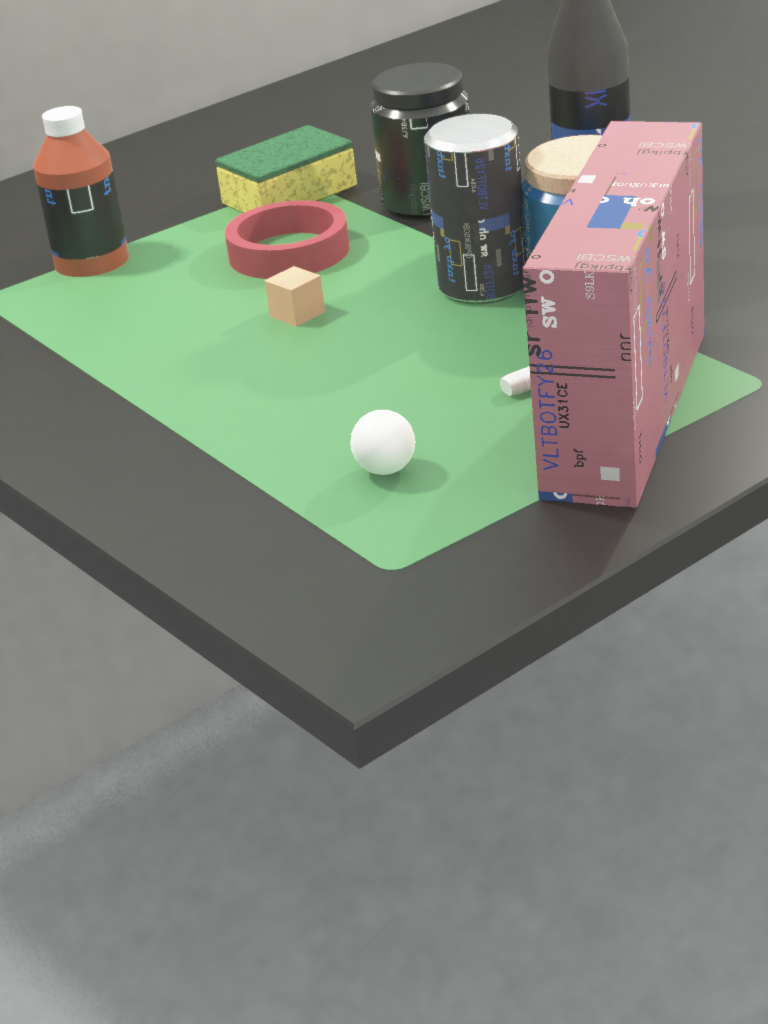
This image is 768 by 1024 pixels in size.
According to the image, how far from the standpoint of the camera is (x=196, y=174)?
5.265 feet

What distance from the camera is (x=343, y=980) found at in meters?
1.698

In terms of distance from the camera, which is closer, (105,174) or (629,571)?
(629,571)

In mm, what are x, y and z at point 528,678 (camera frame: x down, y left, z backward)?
(187, -162, -2056)

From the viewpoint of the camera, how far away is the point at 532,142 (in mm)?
1586

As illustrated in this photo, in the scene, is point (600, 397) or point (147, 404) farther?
point (147, 404)

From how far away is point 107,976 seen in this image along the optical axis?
1.734 meters

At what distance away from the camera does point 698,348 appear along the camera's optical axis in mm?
1228

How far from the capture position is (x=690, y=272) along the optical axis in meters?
1.174

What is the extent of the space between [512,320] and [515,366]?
70mm

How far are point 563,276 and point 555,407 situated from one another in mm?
83

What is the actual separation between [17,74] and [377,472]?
724 millimetres

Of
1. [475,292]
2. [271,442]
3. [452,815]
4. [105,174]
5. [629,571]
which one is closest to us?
[629,571]

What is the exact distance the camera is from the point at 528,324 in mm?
1027

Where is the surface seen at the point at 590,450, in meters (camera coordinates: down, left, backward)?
(-0.036, -0.119, -1.059)

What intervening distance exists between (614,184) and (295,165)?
457mm

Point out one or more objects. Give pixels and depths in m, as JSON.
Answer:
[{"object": "sponge", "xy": [287, 169], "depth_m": 1.488}]

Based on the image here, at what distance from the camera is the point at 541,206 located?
50.08 inches
